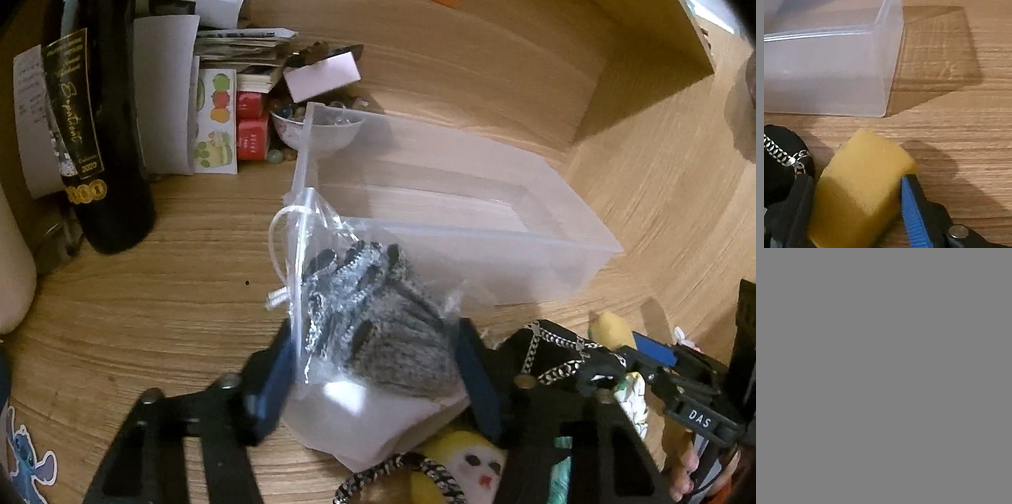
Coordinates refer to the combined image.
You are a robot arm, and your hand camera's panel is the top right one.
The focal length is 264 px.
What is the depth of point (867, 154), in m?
0.122
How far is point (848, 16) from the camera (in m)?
0.296
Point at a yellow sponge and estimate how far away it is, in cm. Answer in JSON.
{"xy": [862, 198], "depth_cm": 11.0}
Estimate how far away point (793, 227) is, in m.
0.076
